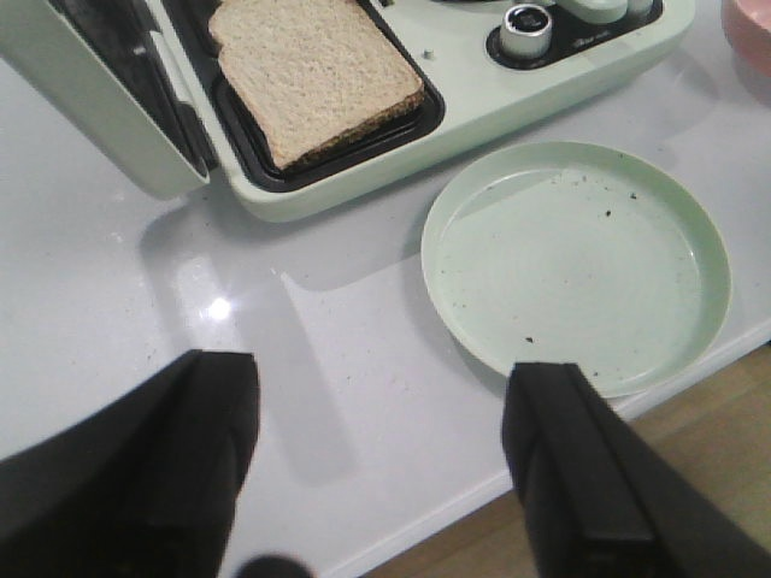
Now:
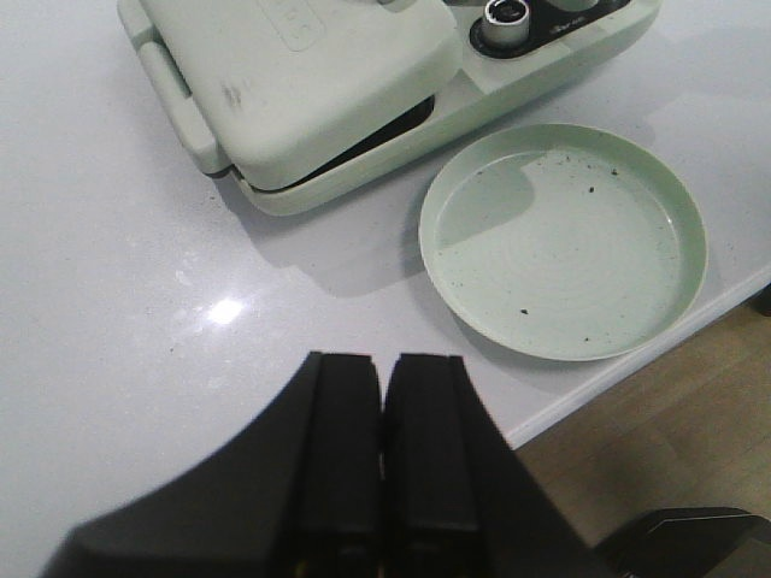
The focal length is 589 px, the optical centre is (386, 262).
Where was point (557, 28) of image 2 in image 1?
[580, 41]
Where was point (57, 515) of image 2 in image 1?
hidden
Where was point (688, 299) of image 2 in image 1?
[707, 338]
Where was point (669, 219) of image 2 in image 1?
[690, 250]
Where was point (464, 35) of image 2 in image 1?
[481, 43]
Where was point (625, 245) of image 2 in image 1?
[642, 274]
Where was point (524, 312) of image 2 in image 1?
[529, 340]
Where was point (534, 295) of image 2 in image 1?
[541, 322]
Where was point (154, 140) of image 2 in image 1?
hidden
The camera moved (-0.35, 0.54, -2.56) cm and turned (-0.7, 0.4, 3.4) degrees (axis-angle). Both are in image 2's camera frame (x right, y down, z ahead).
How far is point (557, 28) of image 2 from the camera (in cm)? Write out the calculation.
In image 1: (580, 41)
Lens distortion: small
Without the rotation = (580, 41) rotated by (0.7, -0.4, -3.4) degrees = (563, 22)
Disparity in x = 563 - 557 = 6 px, too small to triangulate
Depth: about 42.5 cm
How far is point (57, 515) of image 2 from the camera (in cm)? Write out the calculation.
In image 1: hidden, so can't triangulate
Depth: about 34.8 cm
